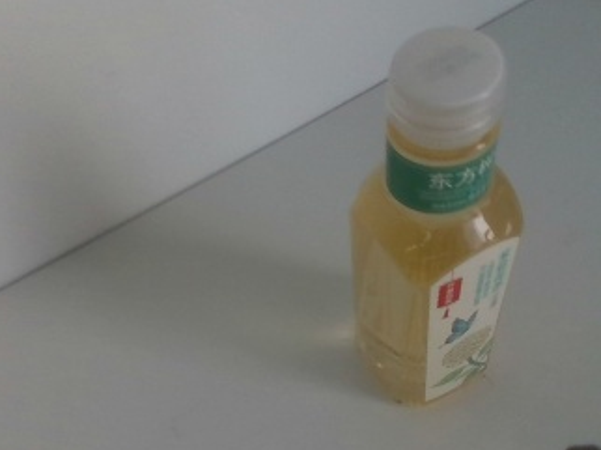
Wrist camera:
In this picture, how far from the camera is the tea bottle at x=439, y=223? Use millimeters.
around 325 mm

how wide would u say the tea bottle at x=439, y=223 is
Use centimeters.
around 7 cm

